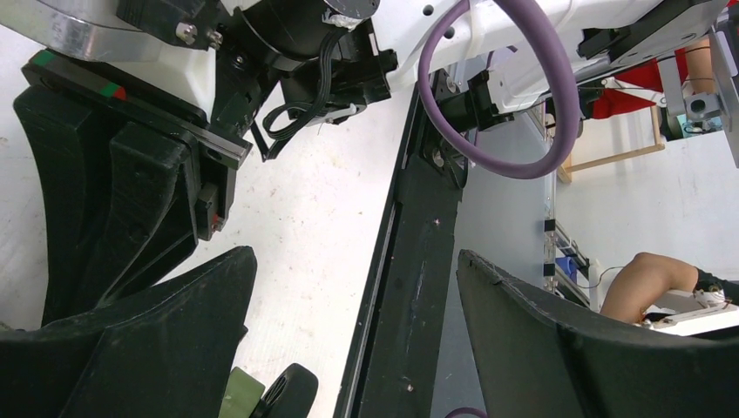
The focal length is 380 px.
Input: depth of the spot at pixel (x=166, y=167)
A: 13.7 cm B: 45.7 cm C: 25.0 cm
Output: A
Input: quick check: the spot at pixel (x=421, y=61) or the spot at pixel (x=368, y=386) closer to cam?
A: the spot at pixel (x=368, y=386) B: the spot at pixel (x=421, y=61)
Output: B
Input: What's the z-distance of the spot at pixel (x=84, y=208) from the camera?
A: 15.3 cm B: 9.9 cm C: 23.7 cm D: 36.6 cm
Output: A
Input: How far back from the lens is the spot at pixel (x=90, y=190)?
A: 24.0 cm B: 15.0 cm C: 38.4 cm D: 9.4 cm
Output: B
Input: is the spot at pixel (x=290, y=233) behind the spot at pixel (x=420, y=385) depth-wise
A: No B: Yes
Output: A
